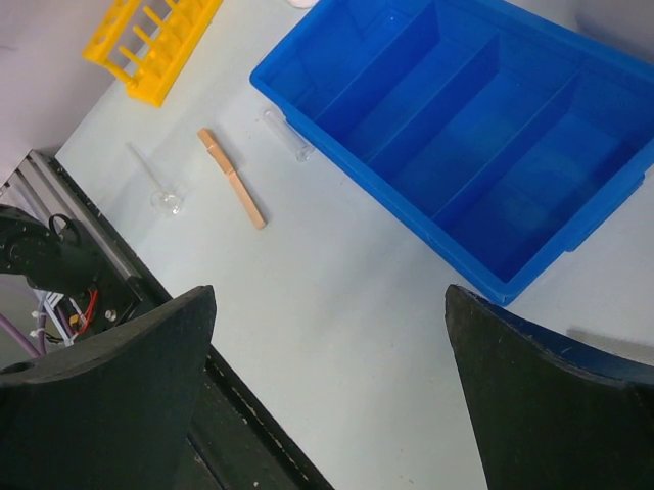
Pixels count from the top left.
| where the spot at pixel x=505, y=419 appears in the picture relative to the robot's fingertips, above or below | Below |
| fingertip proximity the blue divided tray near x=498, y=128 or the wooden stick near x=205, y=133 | The blue divided tray |
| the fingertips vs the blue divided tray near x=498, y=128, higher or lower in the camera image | Lower |
